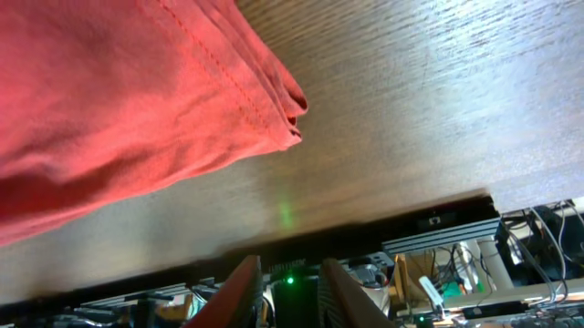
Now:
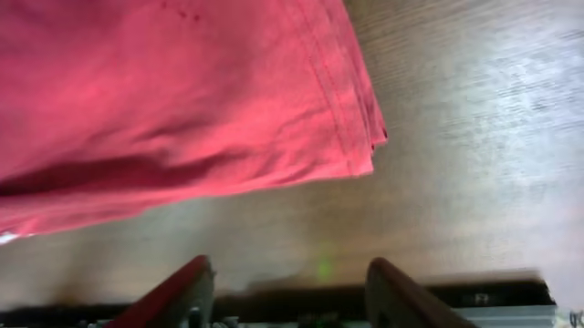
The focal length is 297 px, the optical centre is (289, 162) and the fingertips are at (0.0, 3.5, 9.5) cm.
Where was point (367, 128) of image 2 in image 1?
[277, 103]
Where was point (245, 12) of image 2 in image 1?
out of view
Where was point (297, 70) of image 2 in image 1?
[165, 54]
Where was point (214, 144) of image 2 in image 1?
[102, 152]
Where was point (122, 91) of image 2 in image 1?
out of view
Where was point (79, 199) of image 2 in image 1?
out of view
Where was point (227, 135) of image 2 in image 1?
[113, 140]
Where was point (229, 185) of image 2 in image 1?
[141, 189]
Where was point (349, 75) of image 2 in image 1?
[234, 47]
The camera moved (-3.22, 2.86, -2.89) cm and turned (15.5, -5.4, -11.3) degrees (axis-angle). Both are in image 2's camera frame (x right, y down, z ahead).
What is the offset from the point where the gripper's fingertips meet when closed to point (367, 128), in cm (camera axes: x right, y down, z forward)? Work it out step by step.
In image 1: (277, 103)
Lens distortion: small
Without the rotation = (277, 103) rotated by (-15.5, 5.4, 11.3) degrees = (309, 185)
Parallax in x = 309 − 367 = -58 px
Pixels from centre = 309 − 289 = 20 px
Depth = (focal length × move right − pixels from centre × move ahead) ÷ parallax = (297 × (-3.22) − 20 × (-2.89)) ÷ (-58) = (-956.34 − (-57.8)) ÷ (-58) = -898.54 ÷ (-58) = 15.5 cm
Right of the camera = (x − centre x) × depth ÷ focal length = (367 − 289) × 15.5 ÷ 297 = 4.1 cm
Down from the camera = (y − centre y) × depth ÷ focal length = (128 − 162) × 15.5 ÷ 297 = -1.8 cm
Offset = (right, down, depth) − fingertips = (4.1, -1.8, 15.5) − (0.0, 3.5, 9.5) = (4.1, -5.3, 6.0) cm
Would closing now pinch that exact spot? no
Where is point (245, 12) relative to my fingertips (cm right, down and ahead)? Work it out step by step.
In image 1: out of view, so can't triangulate
Depth by eye ≈ 13.6 cm
Right of the camera = (x − centre x) × depth ÷ focal length = (245 − 289) × 13.6 ÷ 297 = -2.0 cm
Down from the camera = (y − centre y) × depth ÷ focal length = (12 − 162) × 13.6 ÷ 297 = -6.9 cm
Offset = (right, down, depth) − fingertips = (-2.0, -6.9, 13.6) − (0.0, 3.5, 9.5) = (-2.0, -10.4, 4.1) cm
Would closing now pinch that exact spot? no
